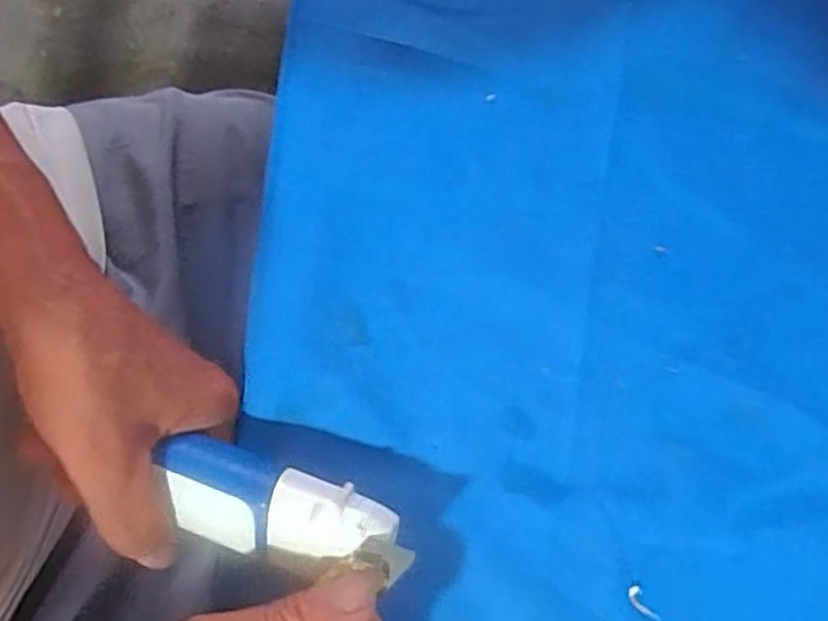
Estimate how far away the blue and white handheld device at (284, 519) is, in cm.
26.5
